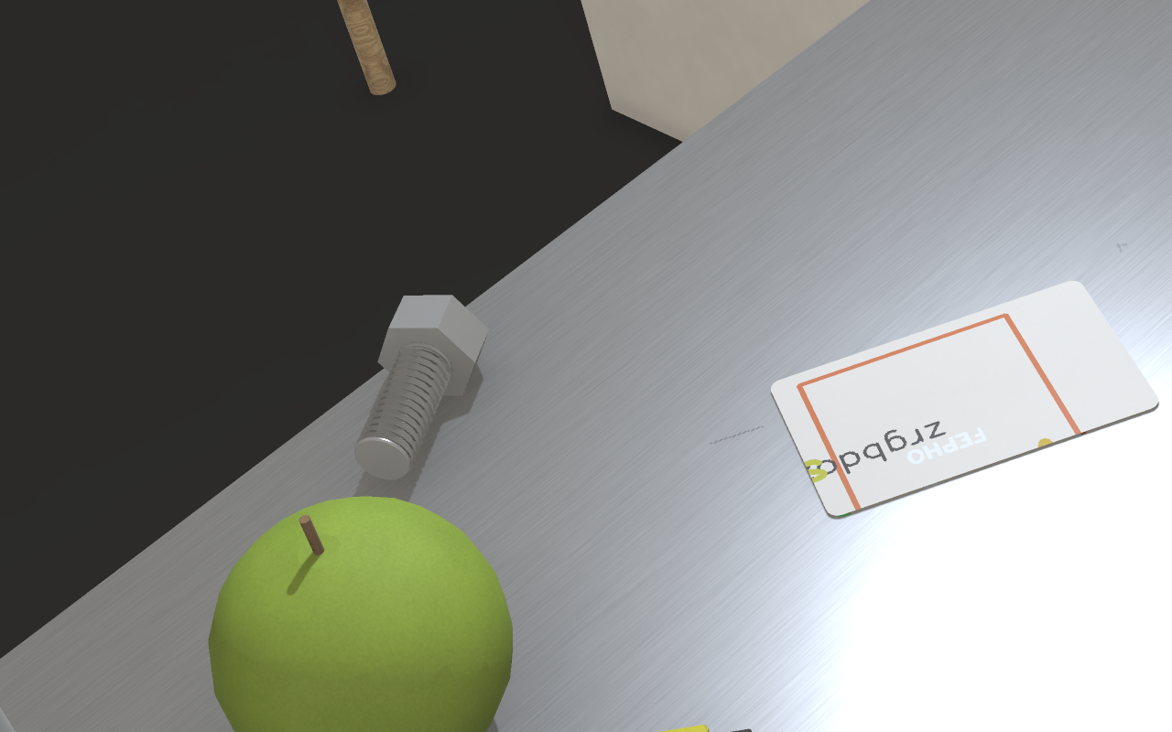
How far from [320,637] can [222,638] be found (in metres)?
0.03

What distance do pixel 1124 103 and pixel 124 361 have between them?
163.4cm

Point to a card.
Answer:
(960, 398)

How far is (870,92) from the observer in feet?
2.29

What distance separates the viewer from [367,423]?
2.009 ft

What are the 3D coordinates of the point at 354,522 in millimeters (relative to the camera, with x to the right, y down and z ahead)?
(-51, 35, 520)

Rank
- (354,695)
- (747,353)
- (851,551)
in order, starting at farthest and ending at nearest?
(747,353) > (851,551) > (354,695)

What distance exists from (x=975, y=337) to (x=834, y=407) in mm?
42

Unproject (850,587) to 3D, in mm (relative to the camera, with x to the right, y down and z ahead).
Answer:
(62, 52, 554)

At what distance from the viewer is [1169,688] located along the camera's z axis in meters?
0.51

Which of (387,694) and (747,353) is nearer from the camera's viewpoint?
(387,694)

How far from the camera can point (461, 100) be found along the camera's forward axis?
238.1cm

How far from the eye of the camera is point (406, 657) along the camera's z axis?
502mm

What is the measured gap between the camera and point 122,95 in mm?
2546

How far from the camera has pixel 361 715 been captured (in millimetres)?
501

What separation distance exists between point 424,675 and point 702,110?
169.7cm

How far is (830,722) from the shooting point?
1.726 feet

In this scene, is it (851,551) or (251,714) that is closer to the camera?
(251,714)
